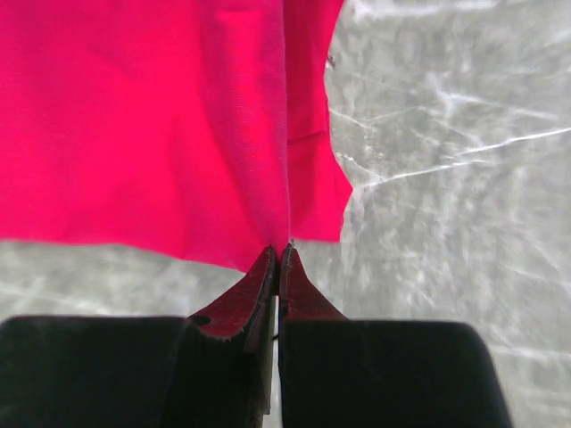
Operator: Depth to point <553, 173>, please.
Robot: 11.1 inches
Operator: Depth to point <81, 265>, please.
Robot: 9.2 inches
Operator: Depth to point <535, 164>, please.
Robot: 10.9 inches
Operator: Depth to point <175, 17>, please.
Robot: 7.9 inches
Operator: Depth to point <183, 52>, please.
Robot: 8.1 inches
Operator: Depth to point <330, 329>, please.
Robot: 1.3 inches
